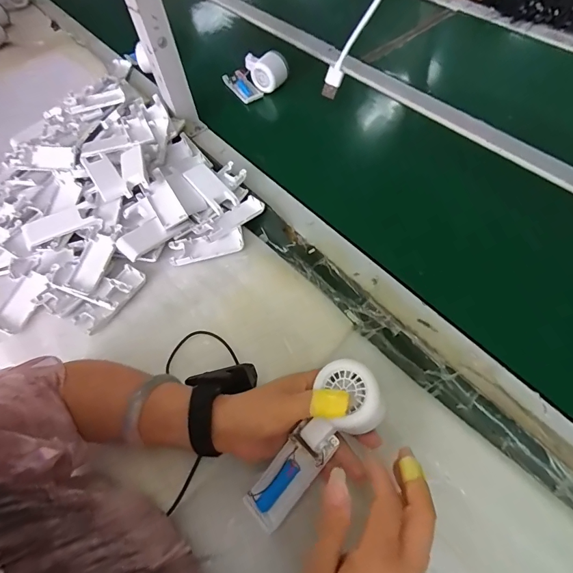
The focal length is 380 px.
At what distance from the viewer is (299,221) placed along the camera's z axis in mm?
560

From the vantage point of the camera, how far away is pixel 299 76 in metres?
0.802

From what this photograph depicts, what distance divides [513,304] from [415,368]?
464 millimetres

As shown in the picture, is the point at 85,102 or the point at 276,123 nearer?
the point at 85,102

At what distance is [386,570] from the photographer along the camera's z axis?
242 mm

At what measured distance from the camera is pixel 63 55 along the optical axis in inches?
34.51

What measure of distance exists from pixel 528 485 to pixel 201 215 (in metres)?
0.504

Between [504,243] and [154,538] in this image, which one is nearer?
[154,538]

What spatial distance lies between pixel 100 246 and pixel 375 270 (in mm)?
374

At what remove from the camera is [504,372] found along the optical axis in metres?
0.421

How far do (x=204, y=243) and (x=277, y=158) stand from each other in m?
0.431

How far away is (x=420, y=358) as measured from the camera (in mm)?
440

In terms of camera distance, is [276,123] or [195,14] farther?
[195,14]

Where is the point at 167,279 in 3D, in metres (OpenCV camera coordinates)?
(-0.162, -0.010, 0.517)

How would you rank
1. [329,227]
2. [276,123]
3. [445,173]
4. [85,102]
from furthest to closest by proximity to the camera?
1. [276,123]
2. [445,173]
3. [85,102]
4. [329,227]

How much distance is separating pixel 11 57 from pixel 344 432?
1.124 meters

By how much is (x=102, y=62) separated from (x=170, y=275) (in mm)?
650

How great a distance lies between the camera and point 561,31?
2.528 feet

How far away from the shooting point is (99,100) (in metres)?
0.675

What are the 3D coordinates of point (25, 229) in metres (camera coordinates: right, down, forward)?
(-0.366, -0.080, 0.532)

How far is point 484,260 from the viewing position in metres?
0.790

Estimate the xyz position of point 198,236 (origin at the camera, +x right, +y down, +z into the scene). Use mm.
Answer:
(-126, -72, 547)

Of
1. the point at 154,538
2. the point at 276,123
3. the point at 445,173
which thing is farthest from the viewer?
the point at 276,123
